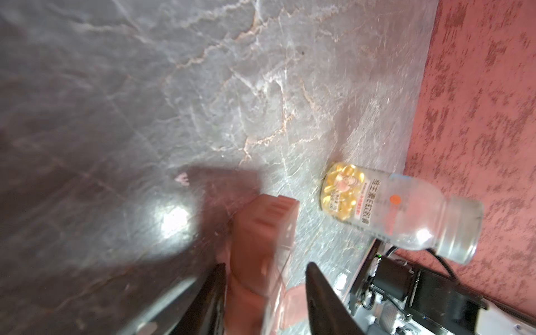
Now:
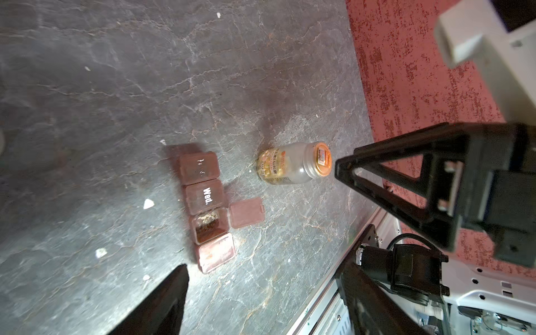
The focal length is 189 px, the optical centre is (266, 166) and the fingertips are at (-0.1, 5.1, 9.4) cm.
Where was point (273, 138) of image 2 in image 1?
[345, 140]
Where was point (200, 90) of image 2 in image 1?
[273, 37]
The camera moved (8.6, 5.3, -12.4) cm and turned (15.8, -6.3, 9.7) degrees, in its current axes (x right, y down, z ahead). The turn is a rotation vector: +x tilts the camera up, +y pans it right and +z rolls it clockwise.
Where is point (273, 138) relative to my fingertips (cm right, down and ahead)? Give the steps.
Same point in image 1: (345, 140)
Lens distortion: small
With the camera's turn undone = (345, 140) rotated by (-15.8, 6.3, -9.7) degrees = (368, 177)
Parallax in x = 368 - 273 = 95 px
Pixels from centre = 368 - 266 = 102 px
Depth = (focal length * move right - pixels from centre * move ahead) / parallax = (189 * 8.6 - 102 * (-12.4)) / 95 = (1625.4 - (-1264.8)) / 95 = 2890.2 / 95 = 30.4 cm
Right of the camera ~ 1.1 cm
Down from the camera ~ -4.2 cm
From the fingertips = (right, down, depth) - fingertips = (1.1, -4.2, 30.4) - (-0.1, 5.1, 9.4) = (1.2, -9.3, 21.0) cm
Between the fingers? no
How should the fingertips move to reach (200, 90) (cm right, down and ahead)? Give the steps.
Same point in image 1: (273, 37)
Lens distortion: small
With the camera's turn undone = (273, 37) rotated by (-15.8, 6.3, -9.7) degrees = (277, 101)
Parallax in x = 277 - 200 = 77 px
Pixels from centre = 277 - 266 = 11 px
Depth = (focal length * move right - pixels from centre * move ahead) / parallax = (189 * 8.6 - 11 * (-12.4)) / 77 = (1625.4 - (-136.4)) / 77 = 1761.8 / 77 = 22.9 cm
Right of the camera ~ -7.9 cm
Down from the camera ~ -8.6 cm
From the fingertips = (right, down, depth) - fingertips = (-7.9, -8.6, 22.9) - (-0.1, 5.1, 9.4) = (-7.8, -13.7, 13.5) cm
Between the fingers? no
